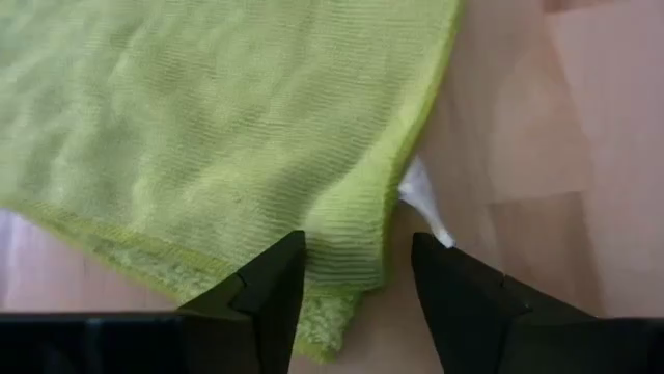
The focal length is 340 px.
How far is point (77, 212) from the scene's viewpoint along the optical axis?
12.6cm

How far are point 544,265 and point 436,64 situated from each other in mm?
77

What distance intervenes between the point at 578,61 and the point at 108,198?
7.10 inches

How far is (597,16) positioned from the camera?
0.402ft

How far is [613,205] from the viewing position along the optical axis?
108 millimetres

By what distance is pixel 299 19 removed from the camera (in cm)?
13.6

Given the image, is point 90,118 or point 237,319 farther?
point 90,118

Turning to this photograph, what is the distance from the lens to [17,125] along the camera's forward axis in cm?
13.9

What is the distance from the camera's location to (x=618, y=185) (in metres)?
0.11

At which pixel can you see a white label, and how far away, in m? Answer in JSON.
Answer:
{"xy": [422, 197], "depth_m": 0.111}

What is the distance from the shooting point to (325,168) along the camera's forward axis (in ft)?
0.39

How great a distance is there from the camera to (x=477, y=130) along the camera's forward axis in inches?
4.65

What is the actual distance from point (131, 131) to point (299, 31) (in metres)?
0.08

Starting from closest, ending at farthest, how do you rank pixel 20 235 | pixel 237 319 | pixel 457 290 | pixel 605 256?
1. pixel 237 319
2. pixel 457 290
3. pixel 605 256
4. pixel 20 235

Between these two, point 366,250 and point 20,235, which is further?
point 20,235

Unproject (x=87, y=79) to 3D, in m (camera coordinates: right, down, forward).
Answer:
(-0.105, -0.047, 0.141)

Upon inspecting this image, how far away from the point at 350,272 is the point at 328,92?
6.6cm

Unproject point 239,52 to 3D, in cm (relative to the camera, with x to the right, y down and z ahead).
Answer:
(-3.9, -5.6, 13.6)
